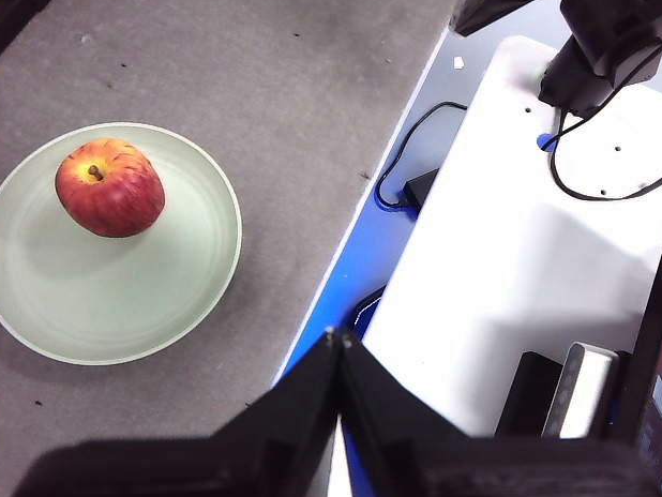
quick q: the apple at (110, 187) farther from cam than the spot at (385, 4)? No.
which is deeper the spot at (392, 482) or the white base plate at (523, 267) That's the white base plate at (523, 267).
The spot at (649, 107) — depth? 476 millimeters from the camera.
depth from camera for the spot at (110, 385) 378 millimeters.
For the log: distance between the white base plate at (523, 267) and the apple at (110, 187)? The distance is about 336 millimeters.
